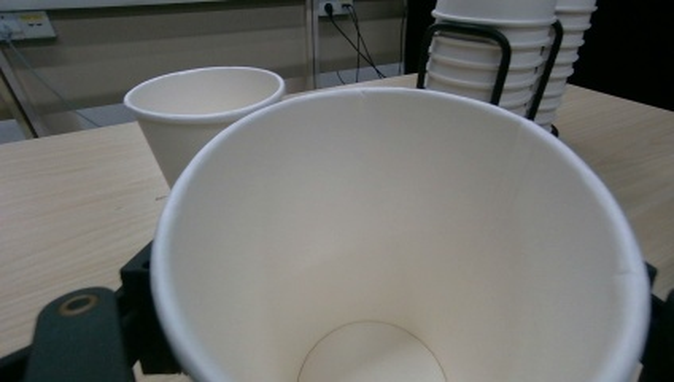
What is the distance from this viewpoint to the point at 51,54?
124.9cm

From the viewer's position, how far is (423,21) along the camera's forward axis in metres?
1.340

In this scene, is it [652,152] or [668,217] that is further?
[652,152]

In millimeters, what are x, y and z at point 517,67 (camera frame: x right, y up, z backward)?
(129, 88, -245)

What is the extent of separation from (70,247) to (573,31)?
43.9 centimetres

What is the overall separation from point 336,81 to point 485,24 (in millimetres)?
1656

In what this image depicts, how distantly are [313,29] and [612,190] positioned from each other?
1.575m

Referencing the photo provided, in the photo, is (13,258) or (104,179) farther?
(104,179)

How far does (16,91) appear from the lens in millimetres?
1237

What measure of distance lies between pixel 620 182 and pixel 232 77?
34.1 cm

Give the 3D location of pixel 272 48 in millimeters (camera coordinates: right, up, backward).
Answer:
(-300, 663, -1597)

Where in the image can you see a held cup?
[398,239]

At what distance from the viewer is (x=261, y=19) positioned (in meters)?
1.519

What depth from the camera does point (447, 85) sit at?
0.887ft

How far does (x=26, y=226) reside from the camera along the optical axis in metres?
0.264

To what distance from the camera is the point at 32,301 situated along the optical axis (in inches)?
8.12

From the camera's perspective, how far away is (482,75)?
252 millimetres

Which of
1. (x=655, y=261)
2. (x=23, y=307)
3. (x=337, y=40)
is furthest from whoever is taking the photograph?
(x=337, y=40)
